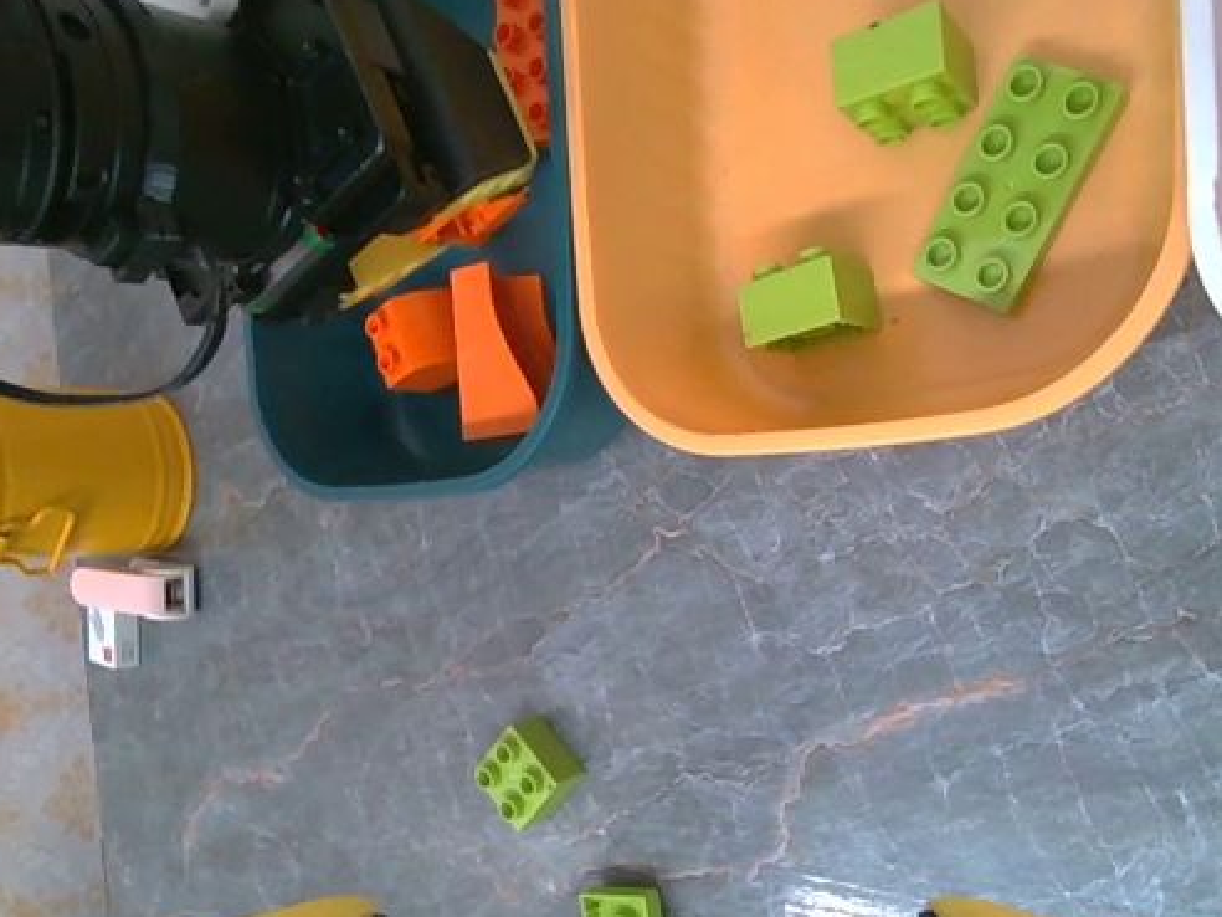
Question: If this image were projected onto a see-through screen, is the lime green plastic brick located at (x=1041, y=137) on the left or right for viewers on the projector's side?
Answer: Right.

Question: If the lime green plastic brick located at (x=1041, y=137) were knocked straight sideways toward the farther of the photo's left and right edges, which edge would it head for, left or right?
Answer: Left.

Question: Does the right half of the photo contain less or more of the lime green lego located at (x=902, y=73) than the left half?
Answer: More.

